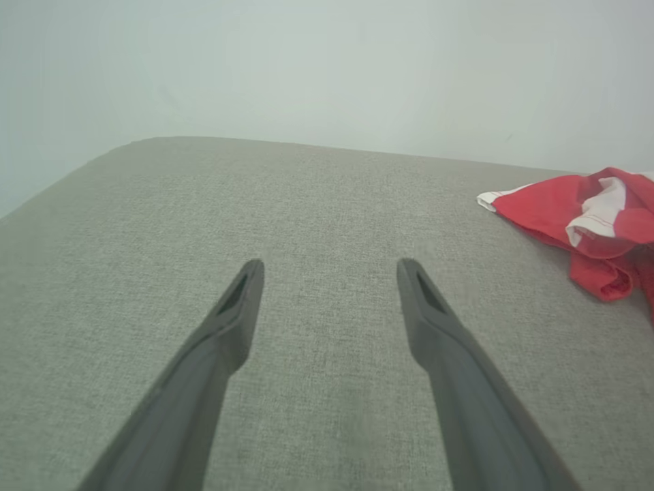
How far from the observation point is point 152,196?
304 mm

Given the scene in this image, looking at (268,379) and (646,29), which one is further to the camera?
(646,29)

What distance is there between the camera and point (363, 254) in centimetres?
24.2

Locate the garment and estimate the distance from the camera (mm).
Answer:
(640,232), 202 mm

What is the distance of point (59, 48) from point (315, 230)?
22.79 inches

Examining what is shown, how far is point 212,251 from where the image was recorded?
239 millimetres

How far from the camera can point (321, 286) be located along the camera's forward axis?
0.216 m

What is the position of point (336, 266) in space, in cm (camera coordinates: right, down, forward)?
(0.6, 1.5, 23.1)

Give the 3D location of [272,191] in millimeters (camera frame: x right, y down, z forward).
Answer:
(-51, -50, 312)

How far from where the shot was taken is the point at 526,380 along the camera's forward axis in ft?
0.573

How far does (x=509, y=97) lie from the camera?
0.536m

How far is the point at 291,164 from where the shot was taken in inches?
14.57

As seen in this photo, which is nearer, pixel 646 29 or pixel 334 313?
pixel 334 313

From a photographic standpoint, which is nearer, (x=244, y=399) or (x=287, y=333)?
(x=244, y=399)

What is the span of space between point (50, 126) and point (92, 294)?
573mm

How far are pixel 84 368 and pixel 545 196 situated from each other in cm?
35.3

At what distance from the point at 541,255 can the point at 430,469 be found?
0.615 feet

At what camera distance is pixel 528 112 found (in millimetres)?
547
